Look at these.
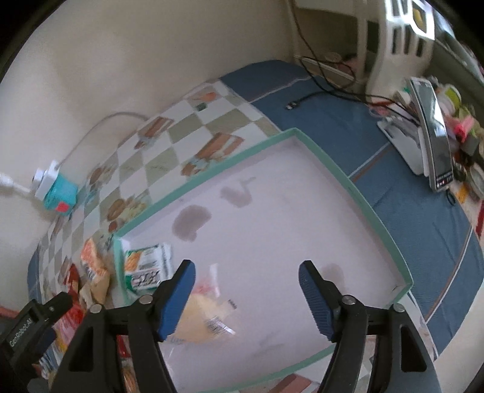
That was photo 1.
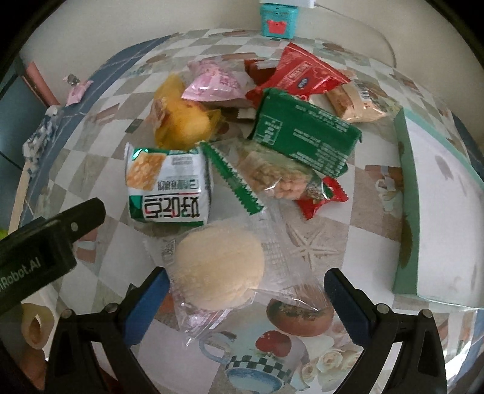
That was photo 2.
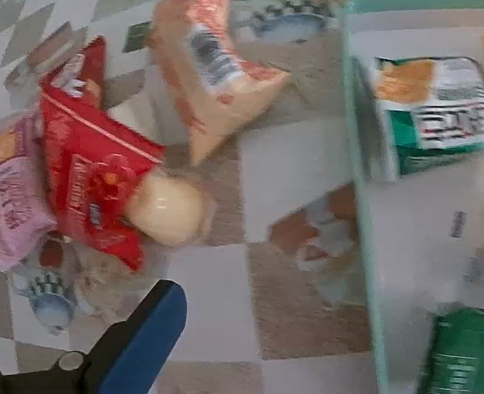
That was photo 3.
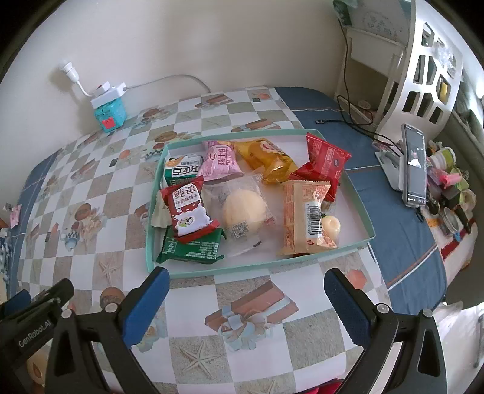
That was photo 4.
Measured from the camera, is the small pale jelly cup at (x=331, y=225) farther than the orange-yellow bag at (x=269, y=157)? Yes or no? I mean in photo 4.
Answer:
no
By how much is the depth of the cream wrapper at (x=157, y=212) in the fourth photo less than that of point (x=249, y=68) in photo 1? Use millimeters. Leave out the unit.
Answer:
132
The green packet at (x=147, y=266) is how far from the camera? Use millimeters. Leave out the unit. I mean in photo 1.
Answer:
184
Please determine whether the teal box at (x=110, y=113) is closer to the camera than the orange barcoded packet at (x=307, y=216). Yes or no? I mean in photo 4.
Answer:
no
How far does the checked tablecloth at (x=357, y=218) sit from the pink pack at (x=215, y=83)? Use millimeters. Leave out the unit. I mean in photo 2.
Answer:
173
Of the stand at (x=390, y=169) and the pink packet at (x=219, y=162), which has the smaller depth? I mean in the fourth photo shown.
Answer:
pink packet
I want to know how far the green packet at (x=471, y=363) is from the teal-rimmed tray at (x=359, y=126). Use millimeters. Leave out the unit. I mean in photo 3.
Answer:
116
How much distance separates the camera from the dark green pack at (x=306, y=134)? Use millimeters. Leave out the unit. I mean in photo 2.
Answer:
109
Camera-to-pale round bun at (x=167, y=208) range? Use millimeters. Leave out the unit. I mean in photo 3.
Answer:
172
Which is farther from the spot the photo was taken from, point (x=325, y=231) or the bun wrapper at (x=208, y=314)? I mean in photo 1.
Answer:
point (x=325, y=231)
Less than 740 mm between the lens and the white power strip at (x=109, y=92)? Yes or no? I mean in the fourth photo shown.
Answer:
yes
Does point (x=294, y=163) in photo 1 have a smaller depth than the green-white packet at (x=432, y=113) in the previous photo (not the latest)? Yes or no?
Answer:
no
